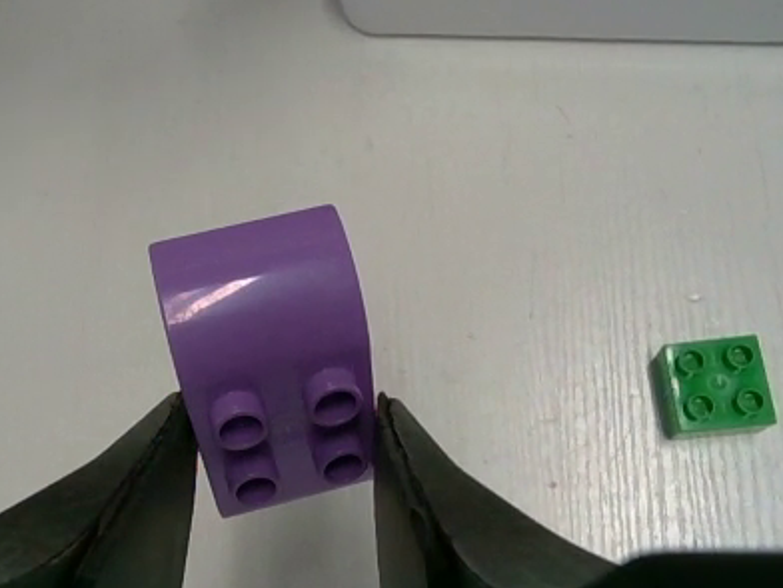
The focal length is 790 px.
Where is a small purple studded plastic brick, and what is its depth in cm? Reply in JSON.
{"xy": [260, 297], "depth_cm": 12.0}
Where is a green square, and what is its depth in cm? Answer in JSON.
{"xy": [712, 381], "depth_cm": 27.0}
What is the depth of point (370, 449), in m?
0.141
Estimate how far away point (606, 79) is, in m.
0.331
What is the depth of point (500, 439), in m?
0.300
